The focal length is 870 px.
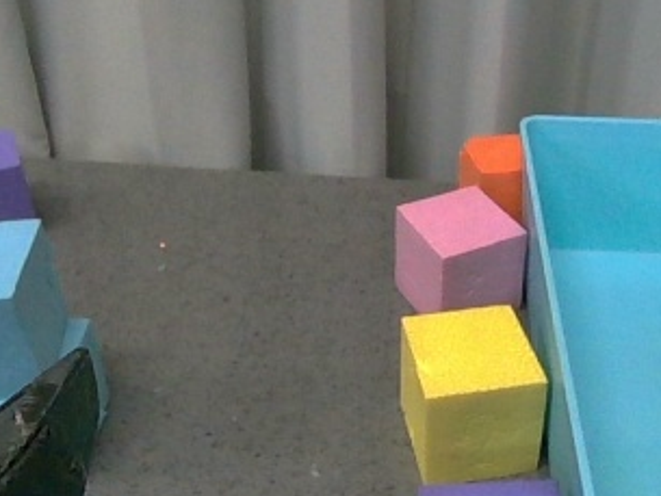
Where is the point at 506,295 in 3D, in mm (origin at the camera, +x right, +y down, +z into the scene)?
(108, 29, 532)

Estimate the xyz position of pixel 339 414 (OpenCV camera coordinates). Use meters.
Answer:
(0.005, 0.091, 0.485)

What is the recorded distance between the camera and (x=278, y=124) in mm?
722

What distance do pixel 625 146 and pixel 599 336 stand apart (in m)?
0.13

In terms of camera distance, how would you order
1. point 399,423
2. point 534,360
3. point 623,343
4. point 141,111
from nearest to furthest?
point 534,360, point 399,423, point 623,343, point 141,111

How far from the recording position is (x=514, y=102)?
0.67 m

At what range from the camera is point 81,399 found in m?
0.10

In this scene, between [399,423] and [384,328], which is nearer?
[399,423]

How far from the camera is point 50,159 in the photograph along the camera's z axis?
29.11 inches

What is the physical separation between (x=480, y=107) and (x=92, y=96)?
0.32m

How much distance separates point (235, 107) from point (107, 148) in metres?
0.12

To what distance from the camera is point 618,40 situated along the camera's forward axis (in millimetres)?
666

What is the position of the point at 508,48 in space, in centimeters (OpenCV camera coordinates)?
(13.4, -15.1, 63.8)

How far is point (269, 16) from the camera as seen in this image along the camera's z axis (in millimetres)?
666

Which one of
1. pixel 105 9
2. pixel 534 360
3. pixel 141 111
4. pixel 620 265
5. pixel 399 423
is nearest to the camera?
pixel 534 360

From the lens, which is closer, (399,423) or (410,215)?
(399,423)

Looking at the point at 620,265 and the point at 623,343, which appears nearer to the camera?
the point at 623,343

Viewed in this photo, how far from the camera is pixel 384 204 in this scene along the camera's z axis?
2.184 feet

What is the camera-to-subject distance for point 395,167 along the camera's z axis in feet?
2.43

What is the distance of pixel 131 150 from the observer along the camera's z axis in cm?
72.4

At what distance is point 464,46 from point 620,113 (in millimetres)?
142

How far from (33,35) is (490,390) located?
481 mm

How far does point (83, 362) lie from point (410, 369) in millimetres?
341
